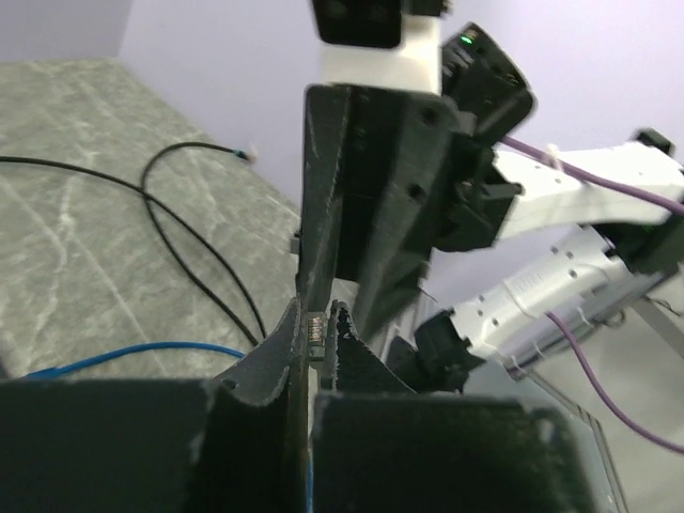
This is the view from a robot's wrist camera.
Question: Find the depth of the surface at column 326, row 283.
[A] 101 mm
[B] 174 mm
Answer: B

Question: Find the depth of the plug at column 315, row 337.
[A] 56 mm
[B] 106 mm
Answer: B

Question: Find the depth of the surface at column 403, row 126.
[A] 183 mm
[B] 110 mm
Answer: A

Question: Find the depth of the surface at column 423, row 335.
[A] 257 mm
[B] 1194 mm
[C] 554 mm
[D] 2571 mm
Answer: C

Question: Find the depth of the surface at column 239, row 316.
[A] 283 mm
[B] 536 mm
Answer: B

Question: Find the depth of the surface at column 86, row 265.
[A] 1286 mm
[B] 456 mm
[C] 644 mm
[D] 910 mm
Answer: B

